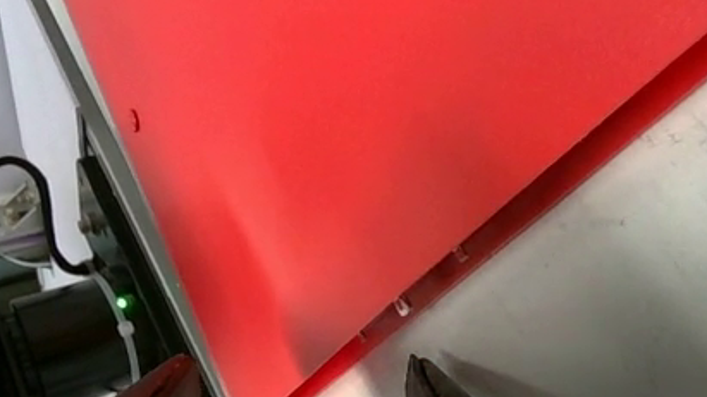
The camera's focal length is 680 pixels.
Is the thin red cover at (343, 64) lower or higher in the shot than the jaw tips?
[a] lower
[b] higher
[b] higher
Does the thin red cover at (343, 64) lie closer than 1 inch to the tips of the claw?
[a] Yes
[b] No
[b] No
